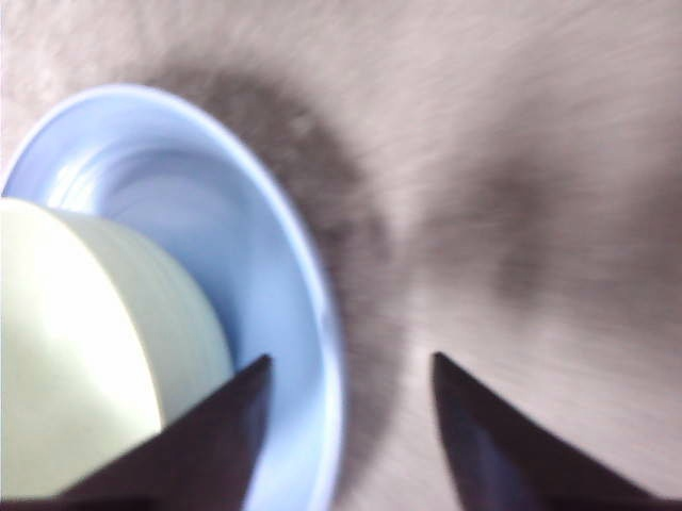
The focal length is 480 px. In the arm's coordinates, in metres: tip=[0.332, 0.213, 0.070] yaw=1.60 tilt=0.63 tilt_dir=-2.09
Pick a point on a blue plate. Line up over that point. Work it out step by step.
Blue plate: pixel (129, 154)
Spot straight below the gripper: (413, 341)
Gap right in the image ≈ -0.119 m
Gap up in the image ≈ 0.065 m
Image right, in the arm's axes = (cos(yaw), sin(yaw)) = (cos(1.60), sin(1.60)) = (-0.029, 1.000)
Image up, in the arm's axes = (-sin(yaw), cos(yaw)) = (-1.000, -0.029)
Move = gap right · image right + gap up · image up = -0.119 · (-0.029, 1.000) + 0.065 · (-1.000, -0.029) = (-0.062, -0.121) m
Goal = tip + move = (0.332, 0.213) + (-0.062, -0.121) = (0.270, 0.092) m
Length of the move = √((-0.062)² + (-0.121)²) = 0.136 m
Lined up to begin with (within 0.02 m)? 0.136 ≥ 0.02, so no
